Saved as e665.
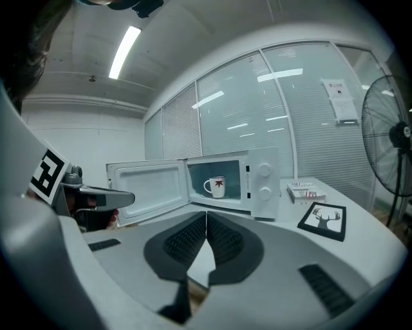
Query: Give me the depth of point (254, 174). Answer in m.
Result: 0.303 metres
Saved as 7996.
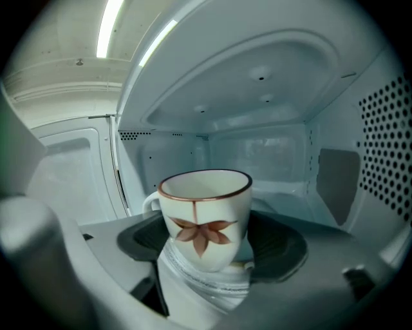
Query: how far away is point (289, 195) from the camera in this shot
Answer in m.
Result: 0.189 metres
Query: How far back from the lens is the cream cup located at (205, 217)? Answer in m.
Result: 0.048 metres
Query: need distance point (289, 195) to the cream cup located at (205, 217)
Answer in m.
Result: 0.256 metres
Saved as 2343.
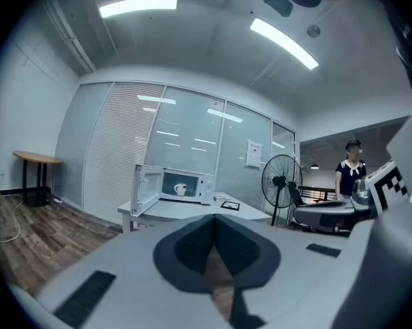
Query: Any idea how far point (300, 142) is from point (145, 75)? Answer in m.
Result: 3.785 metres
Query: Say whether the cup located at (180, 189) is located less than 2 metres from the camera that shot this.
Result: yes
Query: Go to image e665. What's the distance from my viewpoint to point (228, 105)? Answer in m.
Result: 1.060 metres
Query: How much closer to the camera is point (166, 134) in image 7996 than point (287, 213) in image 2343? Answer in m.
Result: 1.798 metres
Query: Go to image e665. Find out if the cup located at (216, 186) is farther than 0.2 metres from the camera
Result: yes
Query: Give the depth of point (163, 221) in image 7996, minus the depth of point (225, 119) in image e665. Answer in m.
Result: -1.037 metres
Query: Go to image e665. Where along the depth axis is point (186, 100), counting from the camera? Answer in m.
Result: 1.486 metres
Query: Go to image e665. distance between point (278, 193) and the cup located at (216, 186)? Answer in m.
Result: 0.253 metres
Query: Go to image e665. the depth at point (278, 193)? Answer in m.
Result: 0.256 metres
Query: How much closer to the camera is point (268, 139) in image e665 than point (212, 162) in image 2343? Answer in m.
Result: 0.754 metres
